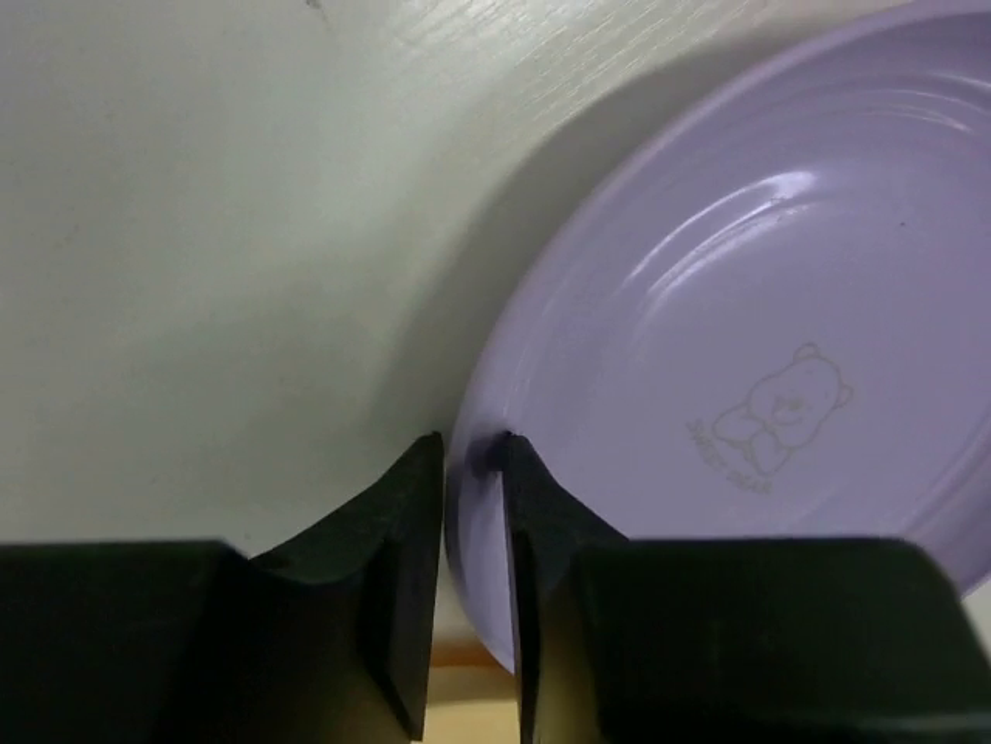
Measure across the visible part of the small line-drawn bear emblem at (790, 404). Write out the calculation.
Real span ≈ 3.4 cm
Opposite edges: (738, 451), (836, 365)
Span in the image = √((836 - 738)² + (451 - 365)²) = 130 px
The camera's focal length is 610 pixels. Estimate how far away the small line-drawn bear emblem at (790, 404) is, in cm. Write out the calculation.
Depth = focal length · real span / span in the image = 610 · 3.4 / 130 = 16.0 cm
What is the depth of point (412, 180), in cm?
11.7
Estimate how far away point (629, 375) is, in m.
0.147
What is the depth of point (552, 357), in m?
0.139
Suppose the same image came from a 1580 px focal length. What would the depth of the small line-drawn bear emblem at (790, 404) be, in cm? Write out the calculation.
Depth = focal length · real span / span in the image = 1580 · 3.4 / 130 = 41.3 cm
